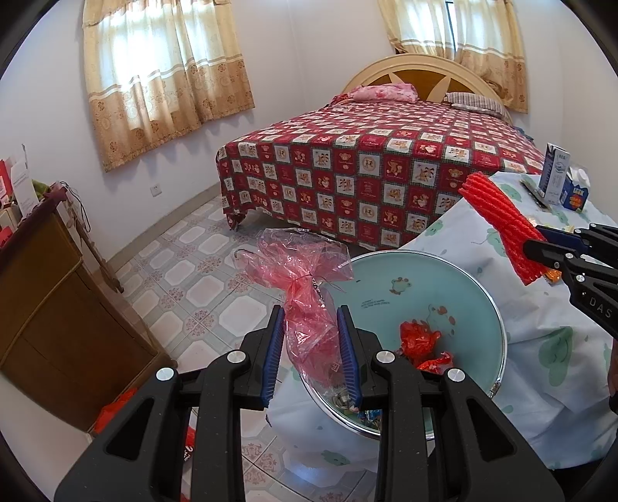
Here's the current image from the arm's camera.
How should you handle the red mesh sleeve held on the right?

Grip it gently, since the soft netting can stretch or snag.

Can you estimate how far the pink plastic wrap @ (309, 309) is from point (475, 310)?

22.3 cm

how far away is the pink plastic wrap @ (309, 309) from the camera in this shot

12.4 cm

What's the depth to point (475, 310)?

22.6 cm

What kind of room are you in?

A bedroom with a tiled floor

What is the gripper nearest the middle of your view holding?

A crumpled, clear pinkish-red plastic bag or wrapper

